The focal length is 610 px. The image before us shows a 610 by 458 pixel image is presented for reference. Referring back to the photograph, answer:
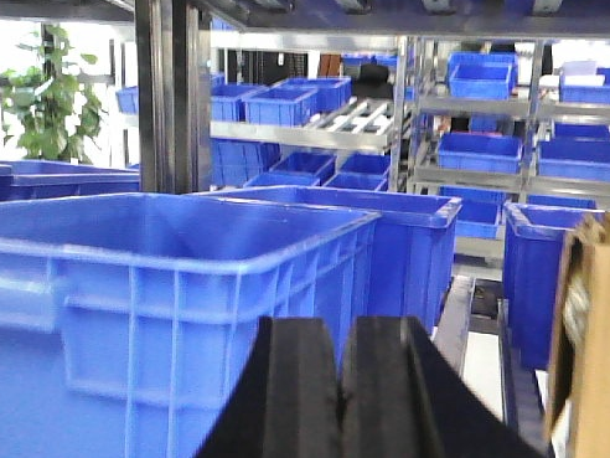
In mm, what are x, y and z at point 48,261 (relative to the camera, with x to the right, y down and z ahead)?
(-140, 17, 350)

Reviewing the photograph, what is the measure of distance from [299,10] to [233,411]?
42.46 inches

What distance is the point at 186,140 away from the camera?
3.453 feet

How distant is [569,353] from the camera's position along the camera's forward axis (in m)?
0.414

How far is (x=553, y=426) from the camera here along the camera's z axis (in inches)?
17.03

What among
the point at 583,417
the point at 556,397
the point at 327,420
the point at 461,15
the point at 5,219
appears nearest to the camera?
the point at 327,420

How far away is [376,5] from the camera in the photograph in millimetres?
1048

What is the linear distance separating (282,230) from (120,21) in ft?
2.124

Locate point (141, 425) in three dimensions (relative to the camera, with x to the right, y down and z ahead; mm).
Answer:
(-90, 109, 357)

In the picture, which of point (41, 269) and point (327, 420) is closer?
point (327, 420)

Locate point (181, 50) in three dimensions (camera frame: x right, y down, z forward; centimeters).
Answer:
(-20.4, -29.8, 102.9)

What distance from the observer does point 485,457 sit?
0.076 m

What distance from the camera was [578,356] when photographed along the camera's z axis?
39.6cm

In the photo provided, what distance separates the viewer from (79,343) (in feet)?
1.180

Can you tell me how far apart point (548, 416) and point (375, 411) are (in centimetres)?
37.7

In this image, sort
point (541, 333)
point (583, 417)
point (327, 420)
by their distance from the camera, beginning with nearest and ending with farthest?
point (327, 420) < point (583, 417) < point (541, 333)

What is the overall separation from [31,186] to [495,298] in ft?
2.615

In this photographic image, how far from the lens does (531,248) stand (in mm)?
698

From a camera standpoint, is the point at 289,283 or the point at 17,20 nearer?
the point at 289,283

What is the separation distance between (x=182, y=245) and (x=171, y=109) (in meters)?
0.371

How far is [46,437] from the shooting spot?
0.376 metres

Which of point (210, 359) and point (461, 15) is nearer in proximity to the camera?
point (210, 359)

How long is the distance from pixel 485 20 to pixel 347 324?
2.121 feet
